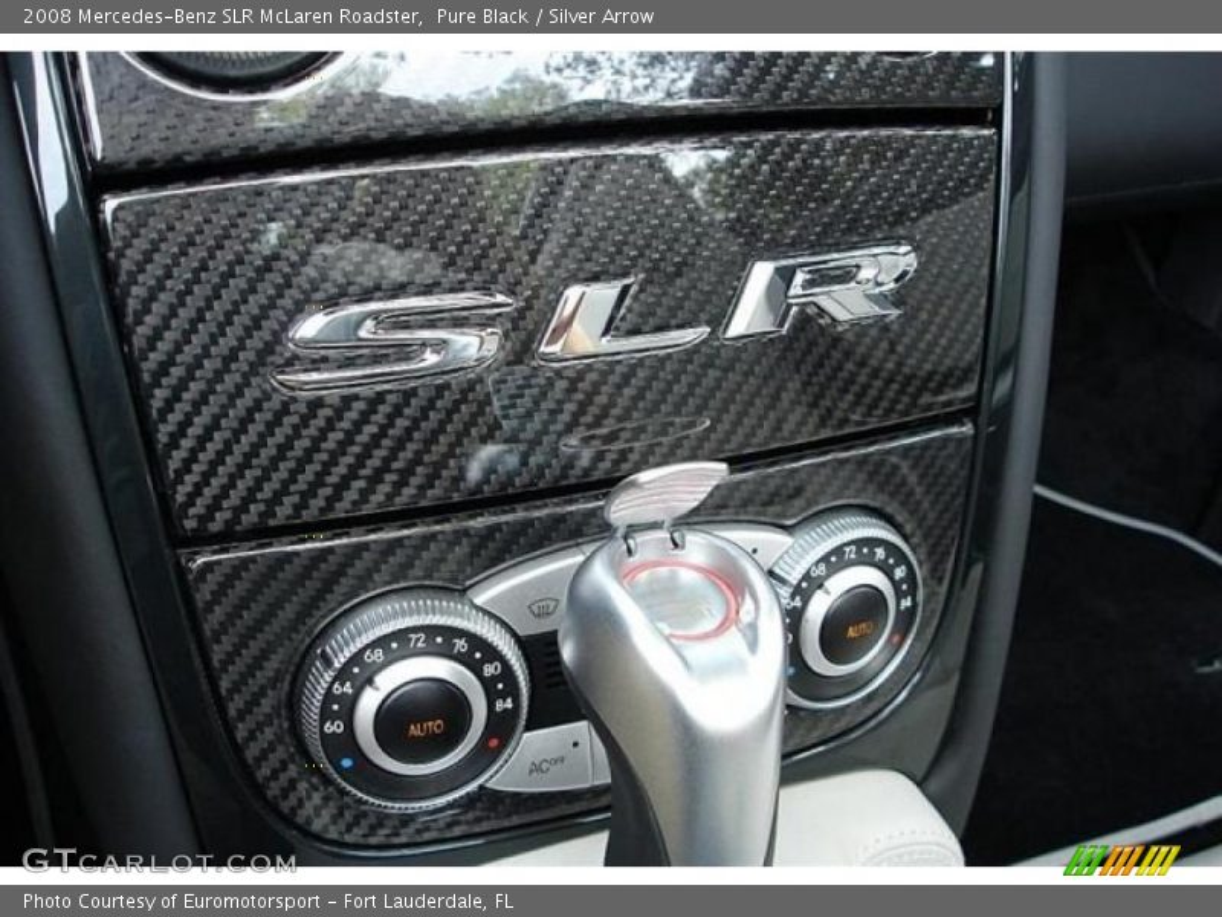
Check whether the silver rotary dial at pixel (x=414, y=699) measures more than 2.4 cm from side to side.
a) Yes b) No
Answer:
a)
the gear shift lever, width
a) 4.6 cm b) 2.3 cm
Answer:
a)
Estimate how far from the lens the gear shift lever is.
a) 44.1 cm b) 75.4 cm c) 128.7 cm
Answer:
a)
